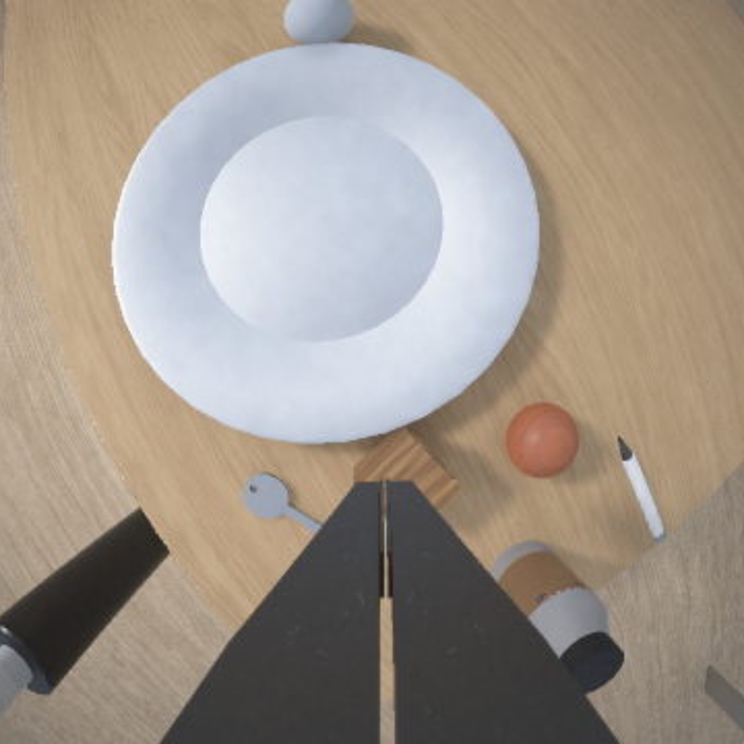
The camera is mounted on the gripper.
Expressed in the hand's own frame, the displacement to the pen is 17.1 cm right, 7.7 cm down and 10.0 cm forward.
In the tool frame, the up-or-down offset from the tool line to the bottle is 9.0 cm down.
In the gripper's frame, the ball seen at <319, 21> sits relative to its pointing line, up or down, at 20.3 cm up.
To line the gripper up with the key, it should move 6.0 cm left and 6.9 cm down.
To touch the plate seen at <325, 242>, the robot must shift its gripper 3.0 cm left, 6.4 cm up and 12.9 cm forward.
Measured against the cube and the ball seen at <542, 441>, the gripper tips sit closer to the cube.
